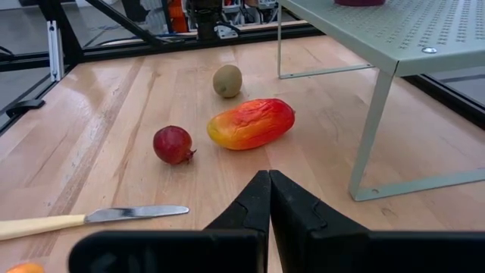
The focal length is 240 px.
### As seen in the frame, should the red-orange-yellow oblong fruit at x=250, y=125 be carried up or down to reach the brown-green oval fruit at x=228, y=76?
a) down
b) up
b

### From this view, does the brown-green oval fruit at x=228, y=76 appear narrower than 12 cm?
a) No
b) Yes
b

